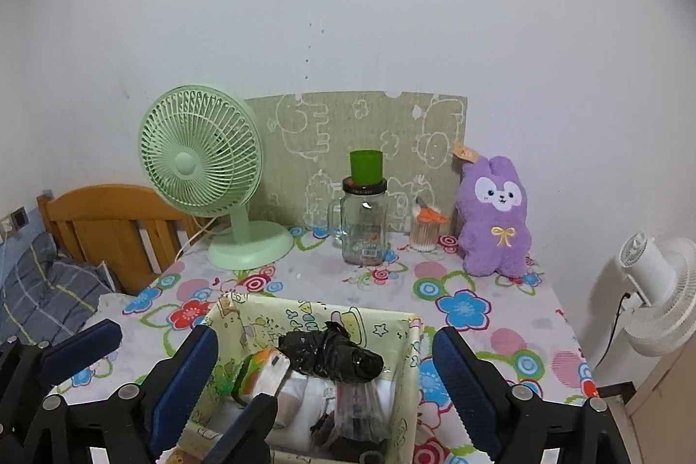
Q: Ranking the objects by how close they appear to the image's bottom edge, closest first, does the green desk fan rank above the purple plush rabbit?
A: no
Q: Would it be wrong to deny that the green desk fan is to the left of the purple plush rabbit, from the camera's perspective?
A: yes
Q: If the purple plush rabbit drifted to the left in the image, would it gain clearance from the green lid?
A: no
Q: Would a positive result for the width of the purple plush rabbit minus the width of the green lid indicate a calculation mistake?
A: no
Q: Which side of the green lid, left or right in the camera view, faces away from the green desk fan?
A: right
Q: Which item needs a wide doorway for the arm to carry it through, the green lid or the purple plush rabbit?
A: the purple plush rabbit
